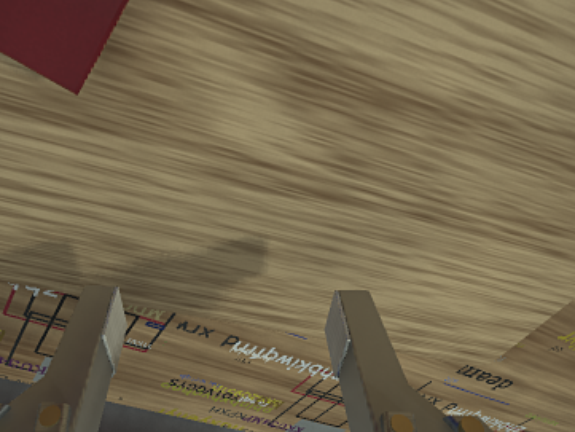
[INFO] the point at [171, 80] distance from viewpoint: 11.0 cm
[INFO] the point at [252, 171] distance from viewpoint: 13.5 cm
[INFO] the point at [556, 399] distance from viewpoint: 28.3 cm
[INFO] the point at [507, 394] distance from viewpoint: 27.1 cm
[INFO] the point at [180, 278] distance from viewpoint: 16.0 cm
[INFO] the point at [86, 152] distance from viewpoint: 11.8 cm
